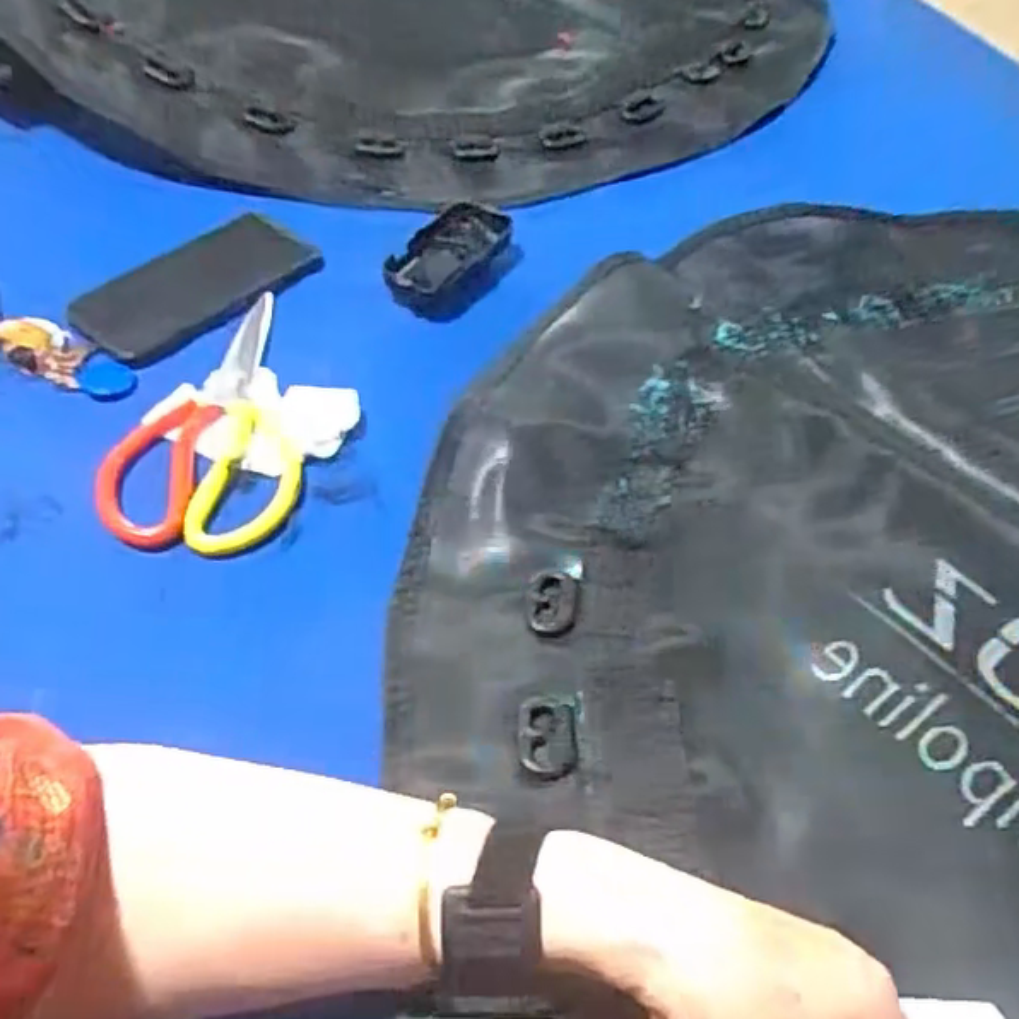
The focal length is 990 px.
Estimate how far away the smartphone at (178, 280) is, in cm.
68.5
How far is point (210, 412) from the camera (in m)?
0.592
